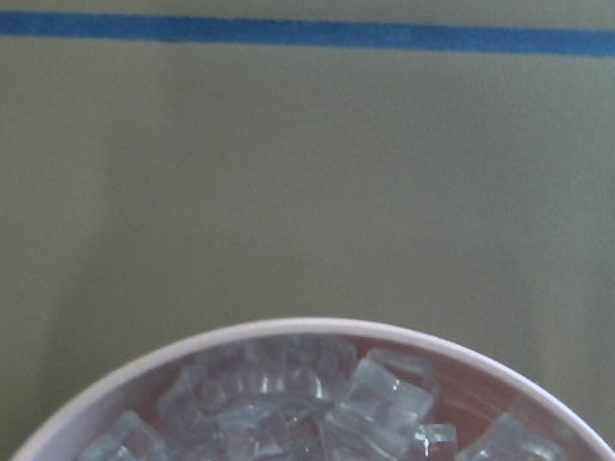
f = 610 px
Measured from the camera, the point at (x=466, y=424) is 202 mm away.
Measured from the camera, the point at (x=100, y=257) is 257 mm away.
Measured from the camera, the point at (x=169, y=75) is 254 mm away.
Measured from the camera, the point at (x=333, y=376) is 203 mm away.
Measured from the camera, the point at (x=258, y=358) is 204 mm away.
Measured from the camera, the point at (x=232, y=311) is 260 mm away.
